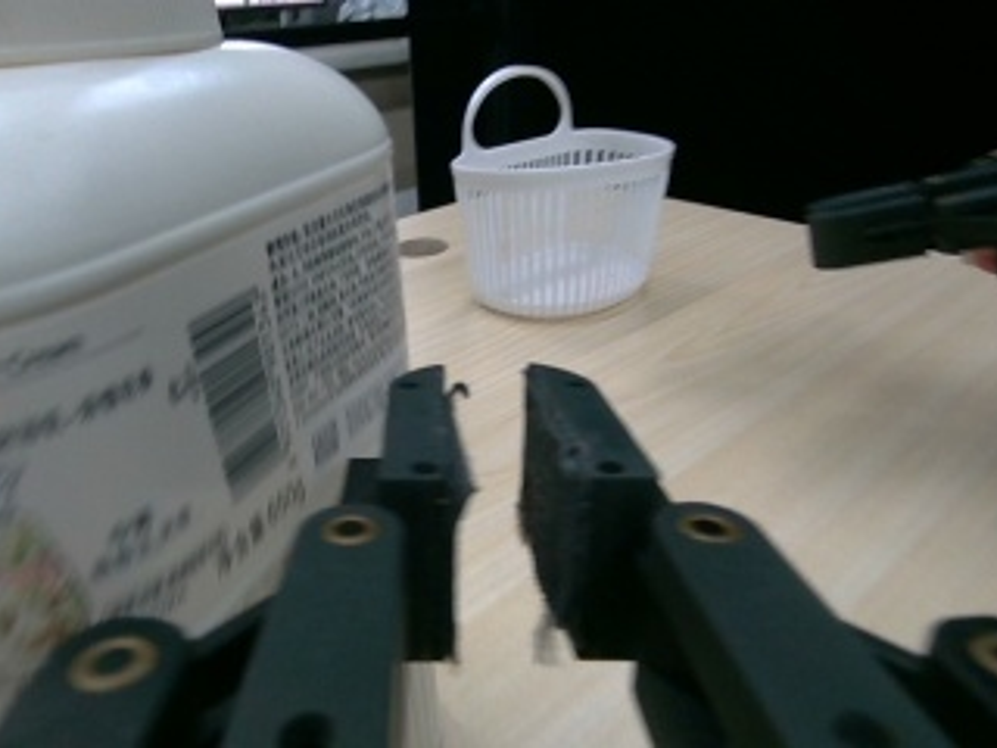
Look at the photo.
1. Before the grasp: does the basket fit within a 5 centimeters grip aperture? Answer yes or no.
No
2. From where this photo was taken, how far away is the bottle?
Approximately 7.8 centimeters
